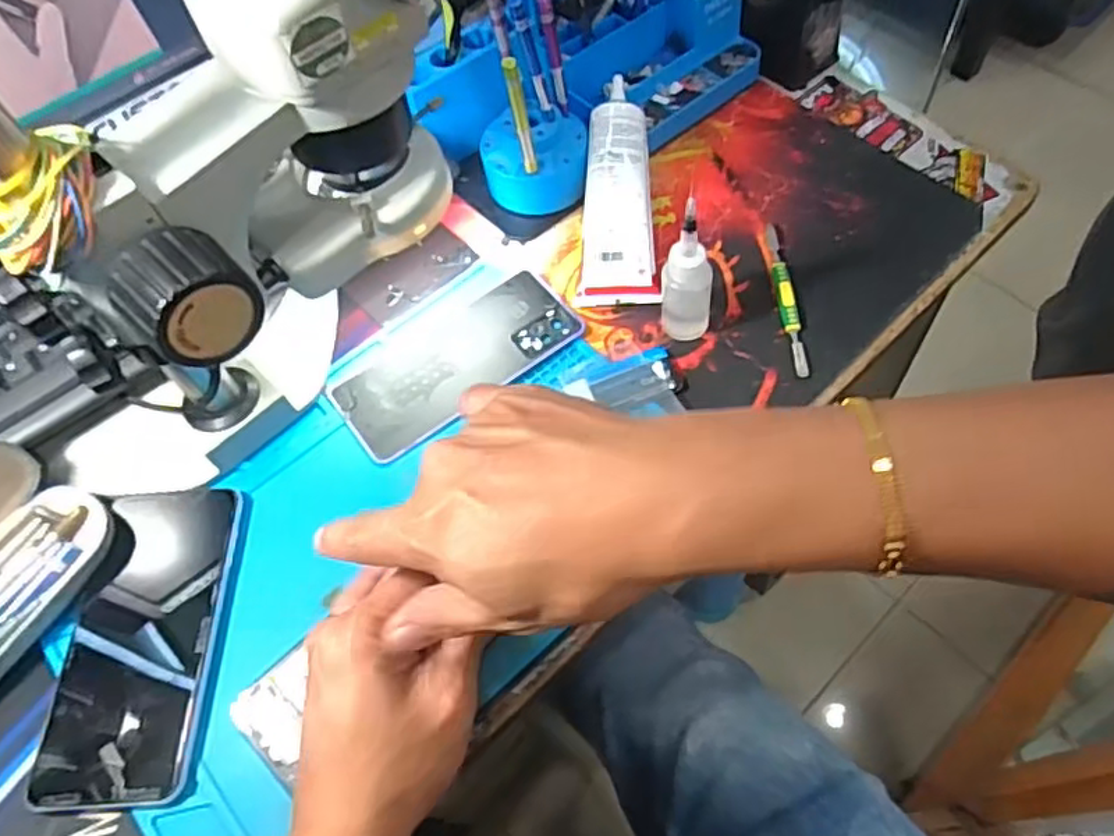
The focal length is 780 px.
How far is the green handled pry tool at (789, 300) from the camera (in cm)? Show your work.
Opposite edges: (769, 224), (804, 378)
Physical size across the line of sight ~ 10.4 cm
Size in the image = sqrt((804 - 769)**2 + (378 - 224)**2) = 158 px
Depth = focal length * physical size / size in the image = 780 * 10.4 / 158 = 51.3 cm
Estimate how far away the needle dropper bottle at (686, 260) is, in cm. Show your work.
Opposite edges: (689, 196), (686, 341)
Physical size across the line of sight ~ 8.6 cm
Size in the image = sqrt((689 - 686)**2 + (341 - 196)**2) = 145 px
Depth = focal length * physical size / size in the image = 780 * 8.6 / 145 = 46.3 cm
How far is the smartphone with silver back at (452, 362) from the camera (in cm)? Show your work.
Opposite edges: (349, 427), (551, 292)
Physical size across the line of sight ~ 15.7 cm
Size in the image = sqrt((551 - 349)**2 + (427 - 292)**2) = 243 px
Depth = focal length * physical size / size in the image = 780 * 15.7 / 243 = 50.4 cm
